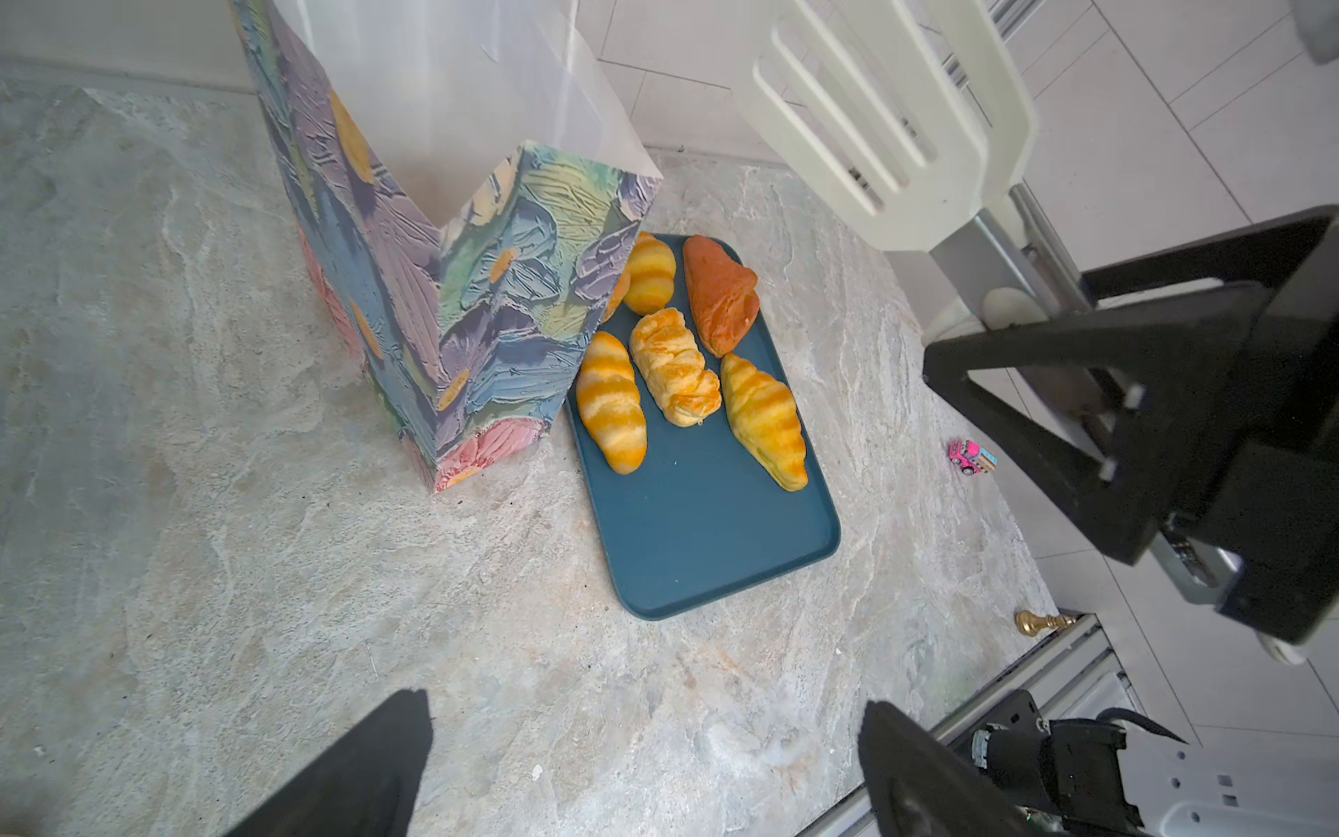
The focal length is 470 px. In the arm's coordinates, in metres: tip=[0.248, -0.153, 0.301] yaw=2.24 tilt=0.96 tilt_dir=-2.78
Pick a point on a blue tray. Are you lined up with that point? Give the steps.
Blue tray: pixel (704, 530)
Going straight down, the gripper lands at: (482, 690)
Gap right in the picture: about 0.187 m
Gap up in the picture: about 0.125 m
Picture right, in the arm's axes = (cos(yaw), sin(yaw)) = (cos(2.24), sin(2.24)) = (-0.620, 0.784)
Picture up, in the arm's axes = (-sin(yaw), cos(yaw)) = (-0.784, -0.620)
Move = gap right * picture right + gap up * picture up = 0.187 * (-0.620, 0.784) + 0.125 * (-0.784, -0.620) = (-0.214, 0.069) m
Goal = tip + move = (0.248, -0.153) + (-0.214, 0.069) = (0.034, -0.084) m
Distance to move = sqrt((-0.214)^2 + 0.069^2) = 0.225 m
Lined up (within 0.02 m)? 0.225 >= 0.02, so no
